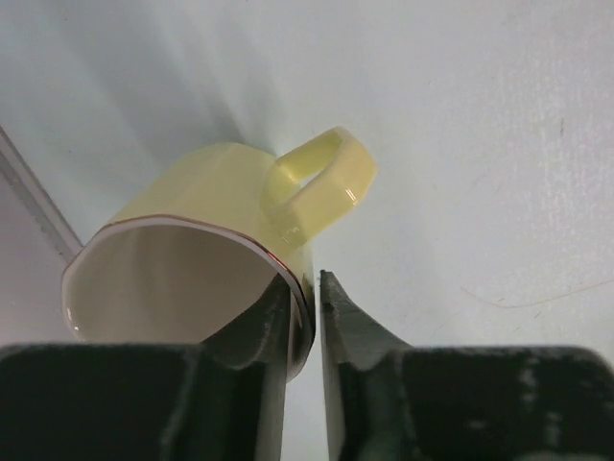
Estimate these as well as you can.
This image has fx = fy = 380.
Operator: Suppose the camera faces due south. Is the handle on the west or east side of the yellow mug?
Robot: west
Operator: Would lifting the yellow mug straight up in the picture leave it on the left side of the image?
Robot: yes
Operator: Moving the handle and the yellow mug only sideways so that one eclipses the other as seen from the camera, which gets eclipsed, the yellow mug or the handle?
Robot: the yellow mug
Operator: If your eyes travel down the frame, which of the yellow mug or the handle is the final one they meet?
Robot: the yellow mug
